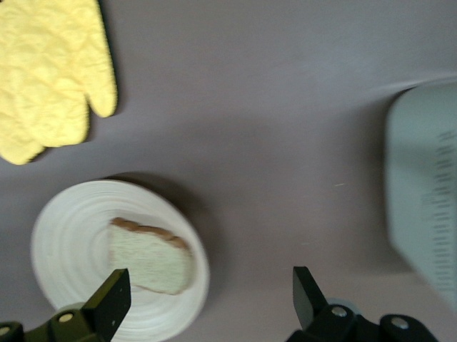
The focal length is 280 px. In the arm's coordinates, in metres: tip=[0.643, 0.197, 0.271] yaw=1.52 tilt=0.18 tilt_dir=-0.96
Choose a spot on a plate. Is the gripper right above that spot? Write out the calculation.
Plate: pixel (63, 243)
Where the gripper would land: (246, 170)
Error right in the picture ≈ -0.310 m
Error up in the picture ≈ -0.125 m
Picture right, in the arm's axes = (cos(yaw), sin(yaw)) = (cos(1.52), sin(1.52)) = (0.051, 0.999)
Picture up, in the arm's axes = (-sin(yaw), cos(yaw)) = (-0.999, 0.051)
Move = error right * picture right + error up * picture up = -0.310 * (0.051, 0.999) + (-0.125) * (-0.999, 0.051) = (0.109, -0.316) m
New position = tip + move = (0.643, 0.197) + (0.109, -0.316) = (0.752, -0.119) m
Distance to move = sqrt(0.109^2 + (-0.316)^2) = 0.334 m
Lined up (within 0.02 m)? 0.334 >= 0.02, so no
